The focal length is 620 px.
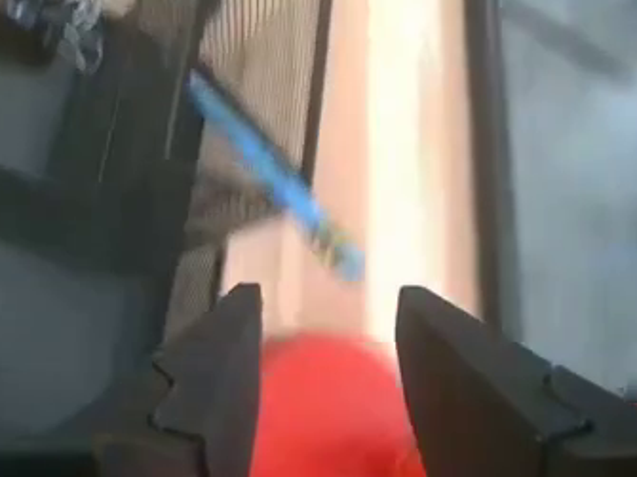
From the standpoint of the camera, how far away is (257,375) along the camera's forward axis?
9.5cm

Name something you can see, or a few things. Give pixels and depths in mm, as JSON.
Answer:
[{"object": "organizer", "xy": [75, 209], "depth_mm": 228}]

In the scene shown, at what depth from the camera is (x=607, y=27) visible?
2644 mm

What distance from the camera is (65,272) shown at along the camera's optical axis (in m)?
0.240

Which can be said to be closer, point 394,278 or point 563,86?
point 394,278

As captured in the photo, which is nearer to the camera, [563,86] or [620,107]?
[563,86]

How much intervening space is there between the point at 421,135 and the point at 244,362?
0.352 m

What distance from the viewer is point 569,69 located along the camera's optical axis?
7.769ft

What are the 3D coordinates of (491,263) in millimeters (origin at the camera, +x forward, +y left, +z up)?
(422, -114, -16)

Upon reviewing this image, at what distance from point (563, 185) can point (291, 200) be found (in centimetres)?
214.8

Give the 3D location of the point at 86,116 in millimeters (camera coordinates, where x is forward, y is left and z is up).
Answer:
(262, 102, 53)

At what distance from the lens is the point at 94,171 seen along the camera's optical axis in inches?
9.90

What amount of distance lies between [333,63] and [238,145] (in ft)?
0.601

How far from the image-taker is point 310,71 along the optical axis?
0.740 feet

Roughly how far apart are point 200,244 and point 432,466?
16.6cm

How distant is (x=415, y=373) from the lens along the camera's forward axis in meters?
0.096

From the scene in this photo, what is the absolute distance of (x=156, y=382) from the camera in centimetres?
6.8

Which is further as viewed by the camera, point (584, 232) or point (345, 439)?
point (584, 232)
